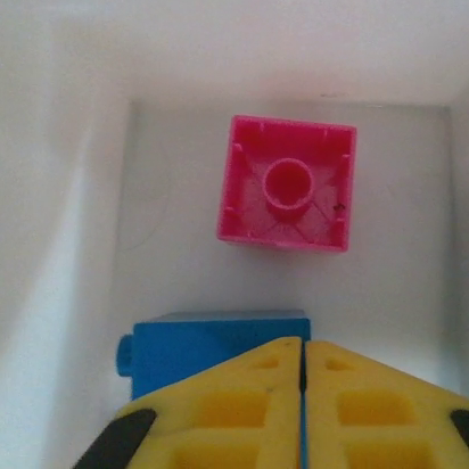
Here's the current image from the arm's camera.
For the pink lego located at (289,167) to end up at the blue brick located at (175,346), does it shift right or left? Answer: Left
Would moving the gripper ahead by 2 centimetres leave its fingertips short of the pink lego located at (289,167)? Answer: Yes
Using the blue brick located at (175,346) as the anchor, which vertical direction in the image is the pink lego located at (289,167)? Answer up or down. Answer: Up
